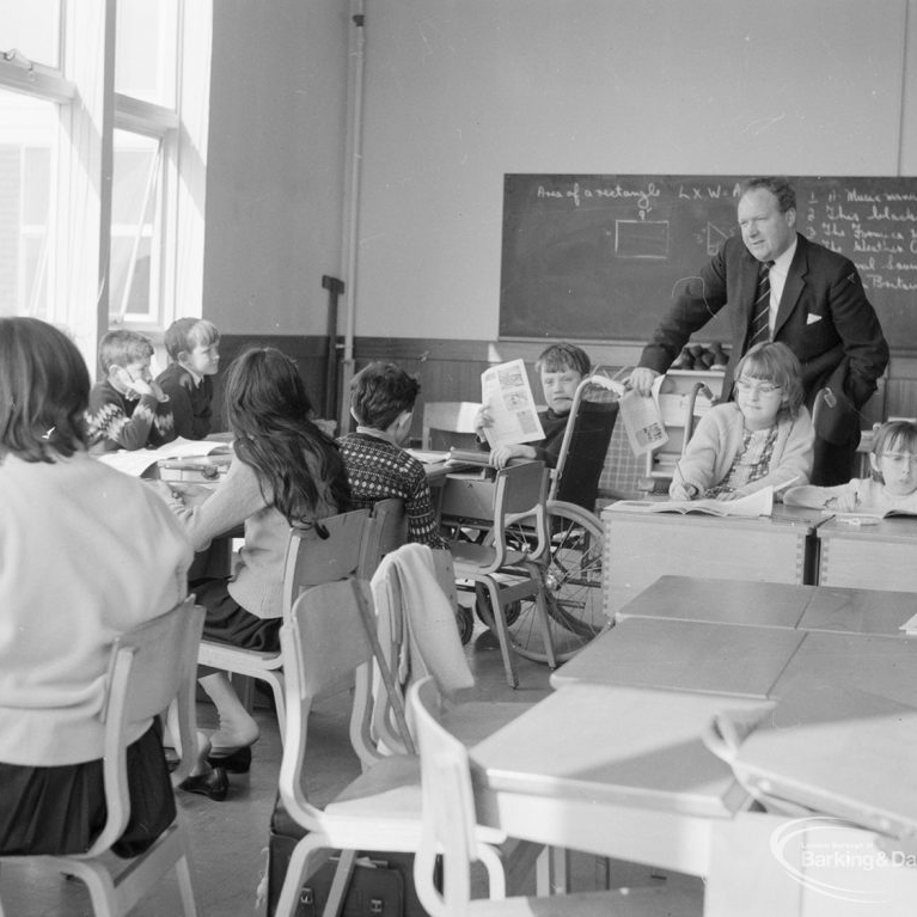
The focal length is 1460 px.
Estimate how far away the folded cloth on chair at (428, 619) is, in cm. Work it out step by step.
Edges: (410, 543), (448, 695)
Actual span: about 27.7 cm
Apparent span = sqrt((448 - 410)^2 + (695 - 543)^2) = 157 px
Depth = focal length * actual span / apparent span = 1460 * 27.7 / 157 = 257.6 cm
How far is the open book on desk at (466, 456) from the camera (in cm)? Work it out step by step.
Edges: (448, 455), (489, 460)
Actual span: about 16.1 cm
Apparent span = sqrt((489 - 448)^2 + (460 - 455)^2) = 41 px
Depth = focal length * actual span / apparent span = 1460 * 16.1 / 41 = 573.3 cm
